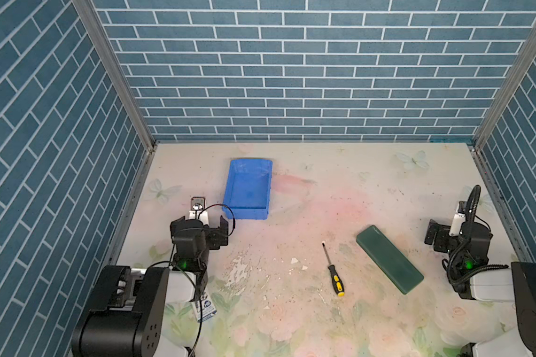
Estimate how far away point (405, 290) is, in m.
0.885
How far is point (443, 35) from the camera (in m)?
0.959
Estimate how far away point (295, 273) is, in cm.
92.6
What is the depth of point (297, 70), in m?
1.041
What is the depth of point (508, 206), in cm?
111.7
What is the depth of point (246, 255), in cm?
96.2
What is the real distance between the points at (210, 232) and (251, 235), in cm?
16.3
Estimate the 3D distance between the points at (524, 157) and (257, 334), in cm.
90.8
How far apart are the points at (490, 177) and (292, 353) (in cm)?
88.7
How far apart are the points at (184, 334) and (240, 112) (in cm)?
69.0
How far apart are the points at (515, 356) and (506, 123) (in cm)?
80.4
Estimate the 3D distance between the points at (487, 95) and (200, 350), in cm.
111.8
